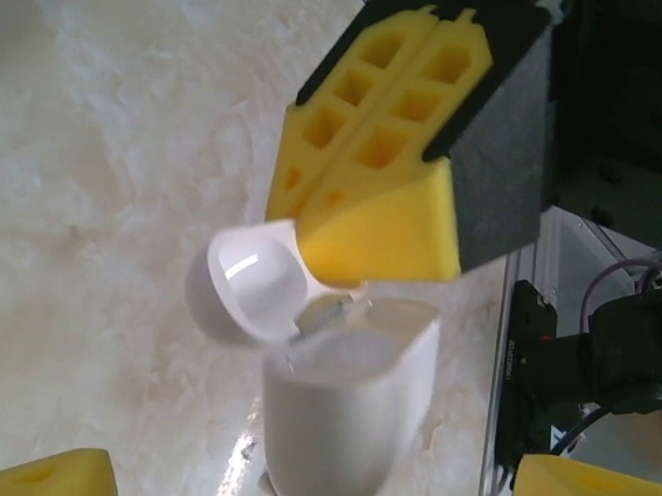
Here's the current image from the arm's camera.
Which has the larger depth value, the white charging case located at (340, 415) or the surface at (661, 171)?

Looks like the surface at (661, 171).

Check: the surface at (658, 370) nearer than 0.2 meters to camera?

No.

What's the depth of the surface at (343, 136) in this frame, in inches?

The depth is 4.9 inches.

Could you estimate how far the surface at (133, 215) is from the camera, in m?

I'd say 0.306 meters.

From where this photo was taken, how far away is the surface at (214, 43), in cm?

The surface at (214, 43) sits about 39.2 centimeters away.

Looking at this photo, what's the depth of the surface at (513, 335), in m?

The depth is 0.526 meters.

